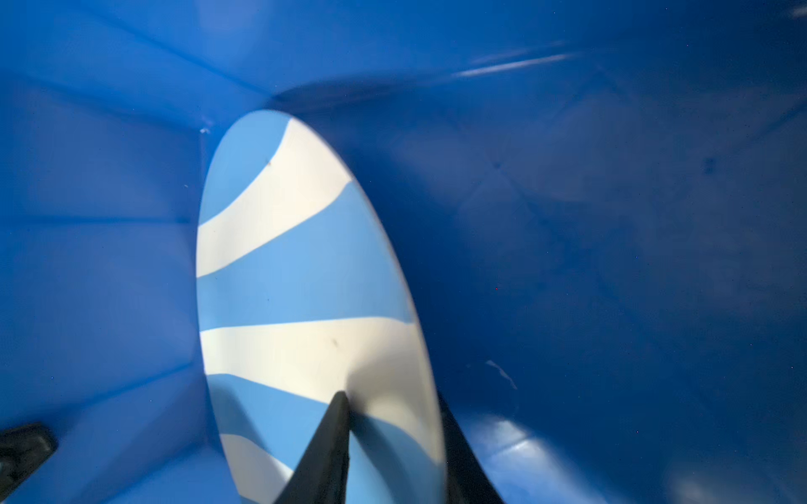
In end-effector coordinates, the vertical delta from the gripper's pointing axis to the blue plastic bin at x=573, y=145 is 8 centimeters up.
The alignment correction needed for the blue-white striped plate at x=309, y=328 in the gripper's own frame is 3 centimeters to the left and 1 centimeter up.
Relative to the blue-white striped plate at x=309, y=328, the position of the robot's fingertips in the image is lower.
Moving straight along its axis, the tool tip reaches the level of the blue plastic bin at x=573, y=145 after 2 centimeters.
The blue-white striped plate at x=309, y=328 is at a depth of 11 centimeters.
